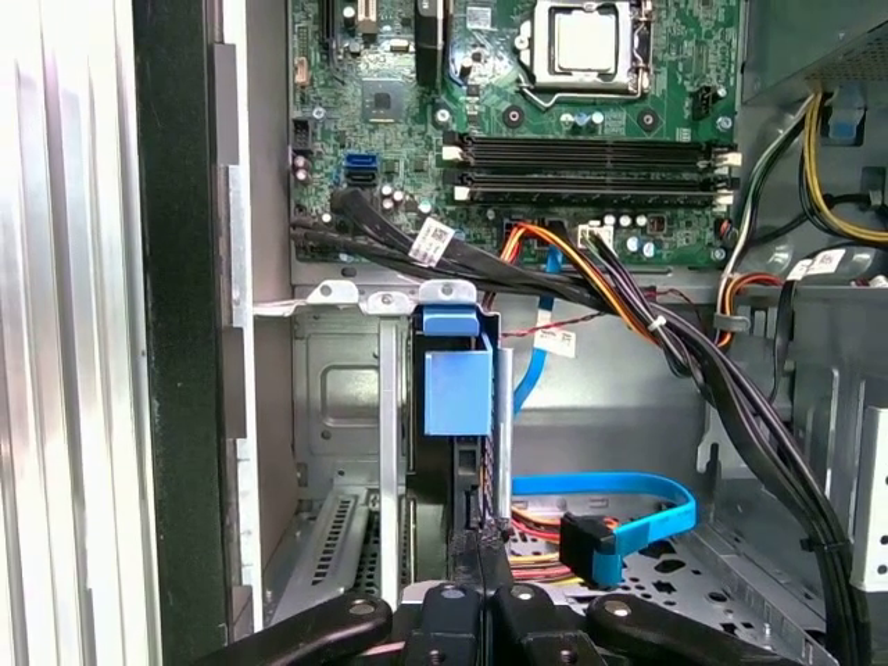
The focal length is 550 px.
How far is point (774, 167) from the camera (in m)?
0.31
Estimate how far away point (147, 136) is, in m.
0.14
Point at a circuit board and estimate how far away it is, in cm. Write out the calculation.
Location: (362, 103)
Opposite edges: (310, 133), (731, 133)
Apparent size = 731 - 310 = 421 px
Actual size ≈ 23.1 cm
Depth = focal length * actual size / apparent size = 550 * 23.1 / 421 = 30.2 cm
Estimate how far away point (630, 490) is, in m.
0.21
